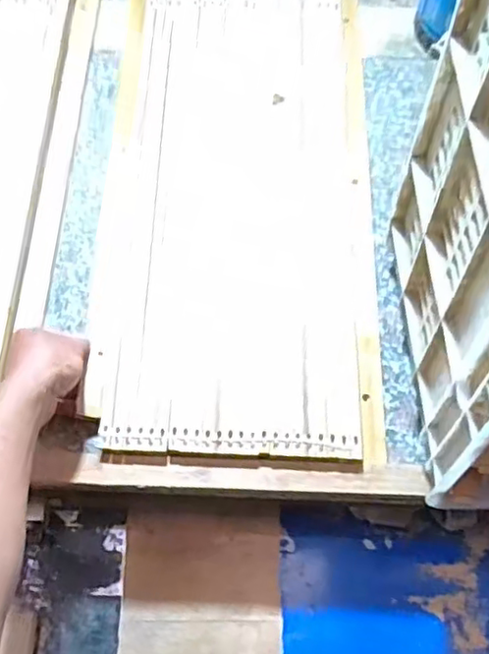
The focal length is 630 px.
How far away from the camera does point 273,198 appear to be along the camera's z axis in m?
0.730

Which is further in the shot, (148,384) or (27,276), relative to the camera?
(27,276)

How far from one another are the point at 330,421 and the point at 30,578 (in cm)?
35.6

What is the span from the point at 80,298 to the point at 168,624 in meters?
0.361

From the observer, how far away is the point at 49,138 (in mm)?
793

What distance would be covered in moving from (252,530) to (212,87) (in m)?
0.537

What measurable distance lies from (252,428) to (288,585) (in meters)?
0.185

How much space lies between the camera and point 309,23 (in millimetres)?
867

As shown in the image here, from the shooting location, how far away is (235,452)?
0.590m

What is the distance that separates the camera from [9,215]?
72.4 centimetres

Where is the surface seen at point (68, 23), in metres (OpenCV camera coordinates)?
(-0.237, -0.402, 0.890)

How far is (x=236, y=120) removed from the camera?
0.787 m

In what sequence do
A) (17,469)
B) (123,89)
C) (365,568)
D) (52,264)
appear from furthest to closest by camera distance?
(123,89), (52,264), (365,568), (17,469)

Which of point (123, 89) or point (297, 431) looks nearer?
point (297, 431)

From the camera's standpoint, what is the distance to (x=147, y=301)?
66.2cm

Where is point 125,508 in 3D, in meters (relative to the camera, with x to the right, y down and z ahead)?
(-0.132, 0.201, 0.675)

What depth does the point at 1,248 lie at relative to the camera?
0.698 metres

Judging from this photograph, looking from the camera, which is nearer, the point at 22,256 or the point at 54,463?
the point at 54,463

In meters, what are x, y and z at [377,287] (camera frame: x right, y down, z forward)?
(0.146, -0.041, 0.705)

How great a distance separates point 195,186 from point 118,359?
0.231 meters

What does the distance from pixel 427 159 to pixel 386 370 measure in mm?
205

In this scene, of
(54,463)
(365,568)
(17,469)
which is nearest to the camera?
(17,469)

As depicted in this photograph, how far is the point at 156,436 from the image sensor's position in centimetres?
59.2
